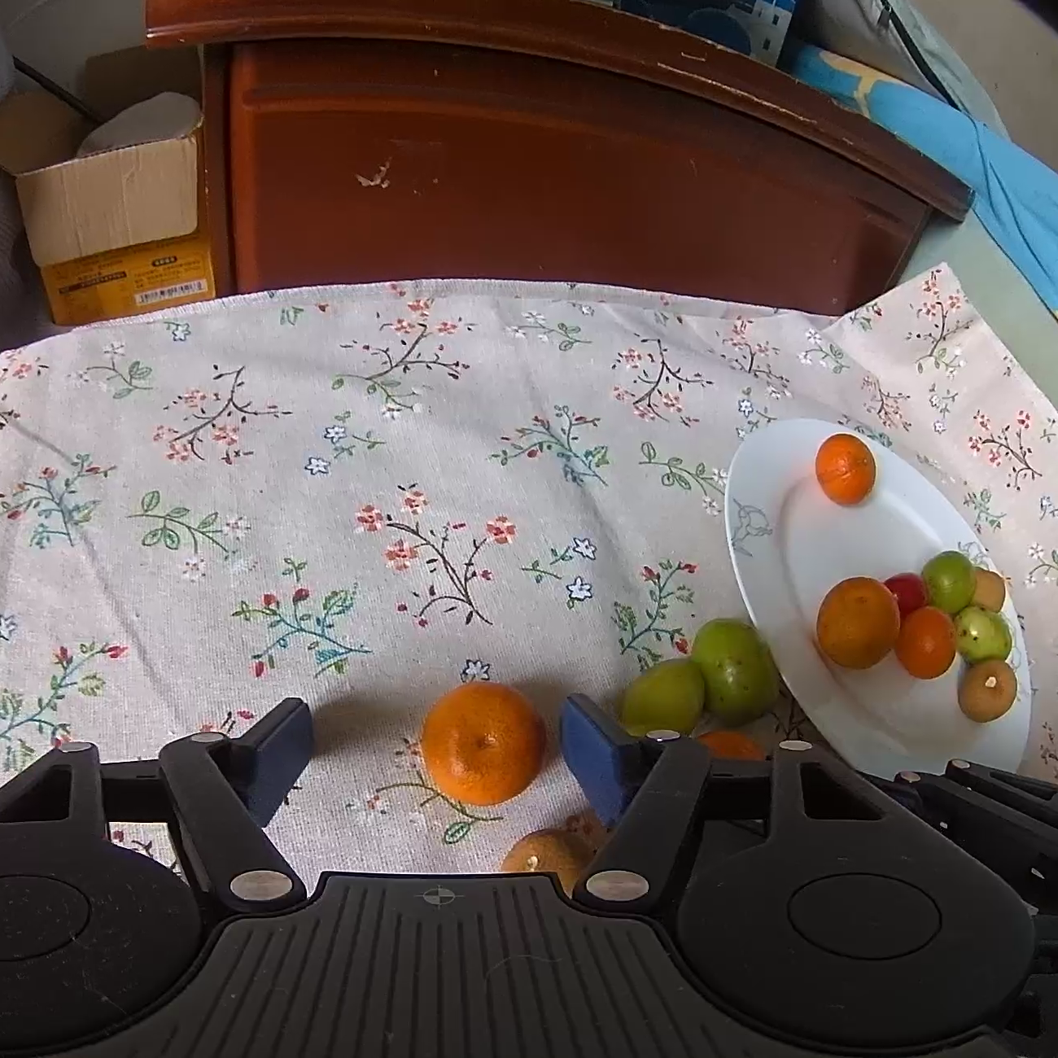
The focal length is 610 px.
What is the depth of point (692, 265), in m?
0.30
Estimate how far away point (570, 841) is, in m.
0.14
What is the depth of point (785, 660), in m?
0.18
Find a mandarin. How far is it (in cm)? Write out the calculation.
Position in the image: (483, 754)
Endpoints: (420, 743), (547, 743)
Size in pixels = 547 - 420 = 127 px
Physical size ≈ 3.3 cm
Depth = focal length * physical size / size in pixels = 610 * 3.3 / 127 = 15.9 cm
